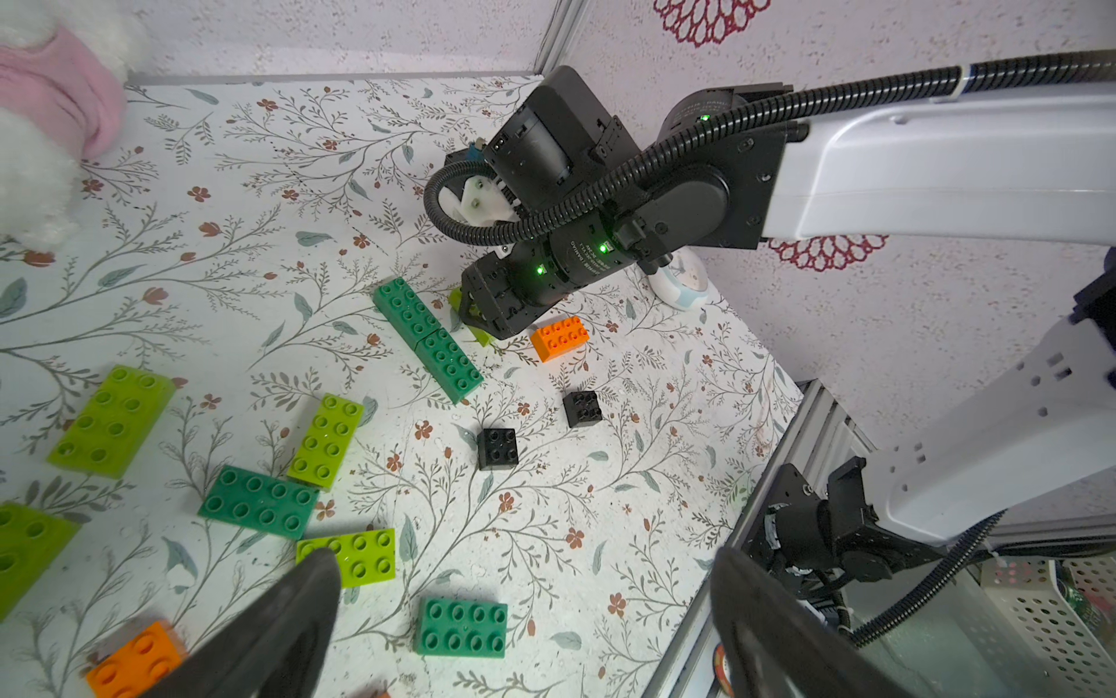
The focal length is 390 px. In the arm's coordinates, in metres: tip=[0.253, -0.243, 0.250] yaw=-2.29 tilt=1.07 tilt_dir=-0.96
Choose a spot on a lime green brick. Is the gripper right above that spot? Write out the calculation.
Lime green brick: pixel (366, 551)
Where the gripper would land: (395, 591)
Offset right in the image ≈ -0.027 m
Offset up in the image ≈ 0.023 m
Image right, in the arm's axes = (cos(yaw), sin(yaw)) = (cos(-2.29), sin(-2.29)) = (-0.659, -0.752)
Image up, in the arm's axes = (-sin(yaw), cos(yaw)) = (0.752, -0.659)
Move = offset right × image right + offset up × image up = -0.027 × (-0.659, -0.752) + 0.023 × (0.752, -0.659) = (0.035, 0.005) m
New position = tip + move = (0.253, -0.243) + (0.035, 0.005) = (0.288, -0.238) m
Length of the move = √(0.035² + 0.005²) = 0.035 m
Lined up (within 0.02 m)? 0.035 ≥ 0.02, so no
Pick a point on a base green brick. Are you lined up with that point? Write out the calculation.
Base green brick: pixel (102, 440)
Where the gripper would land: (395, 591)
Offset right in the image ≈ -0.198 m
Offset up in the image ≈ 0.075 m
Image right, in the arm's axes = (cos(yaw), sin(yaw)) = (cos(-2.29), sin(-2.29)) = (-0.659, -0.752)
Image up, in the arm's axes = (-sin(yaw), cos(yaw)) = (0.752, -0.659)
Move = offset right × image right + offset up × image up = -0.198 × (-0.659, -0.752) + 0.075 × (0.752, -0.659) = (0.187, 0.099) m
New position = tip + move = (0.253, -0.243) + (0.187, 0.099) = (0.440, -0.144) m
Length of the move = √(0.187² + 0.099²) = 0.212 m
Lined up (within 0.02 m)? 0.212 ≥ 0.02, so no
